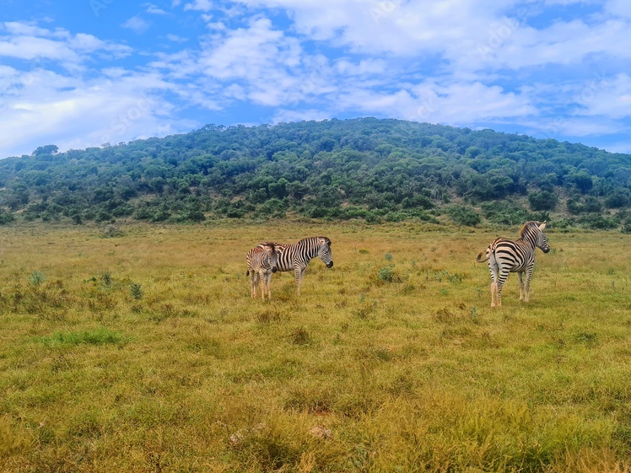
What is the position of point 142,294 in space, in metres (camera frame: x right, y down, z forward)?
(-5.69, 1.93, 14.40)

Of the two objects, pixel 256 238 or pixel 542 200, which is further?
pixel 542 200

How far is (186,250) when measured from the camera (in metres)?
29.1

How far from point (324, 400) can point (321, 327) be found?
13.2 ft

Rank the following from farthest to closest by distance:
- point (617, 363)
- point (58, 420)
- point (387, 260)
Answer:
point (387, 260) > point (617, 363) > point (58, 420)

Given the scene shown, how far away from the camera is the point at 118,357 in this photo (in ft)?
27.1

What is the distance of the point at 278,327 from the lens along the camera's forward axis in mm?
10172

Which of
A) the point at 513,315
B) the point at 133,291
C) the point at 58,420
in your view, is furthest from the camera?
the point at 133,291

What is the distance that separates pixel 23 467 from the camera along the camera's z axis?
4.52 metres

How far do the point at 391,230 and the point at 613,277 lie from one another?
94.4 ft

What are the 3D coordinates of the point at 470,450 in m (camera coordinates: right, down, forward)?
(1.55, 2.14, 4.23)

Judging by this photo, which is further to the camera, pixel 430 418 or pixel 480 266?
pixel 480 266

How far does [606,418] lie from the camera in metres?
5.23

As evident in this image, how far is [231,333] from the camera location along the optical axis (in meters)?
9.77

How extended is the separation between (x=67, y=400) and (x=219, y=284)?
10001 mm

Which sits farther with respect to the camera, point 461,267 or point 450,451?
point 461,267

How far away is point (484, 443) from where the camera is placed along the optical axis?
429cm

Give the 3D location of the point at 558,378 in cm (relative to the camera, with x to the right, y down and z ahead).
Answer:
(388, 228, 671)

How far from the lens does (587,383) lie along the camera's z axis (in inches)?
255

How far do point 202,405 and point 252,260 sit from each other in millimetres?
8819

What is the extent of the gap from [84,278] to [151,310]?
7903 millimetres

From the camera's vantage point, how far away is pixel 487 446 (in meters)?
4.23

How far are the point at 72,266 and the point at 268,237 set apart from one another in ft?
61.7
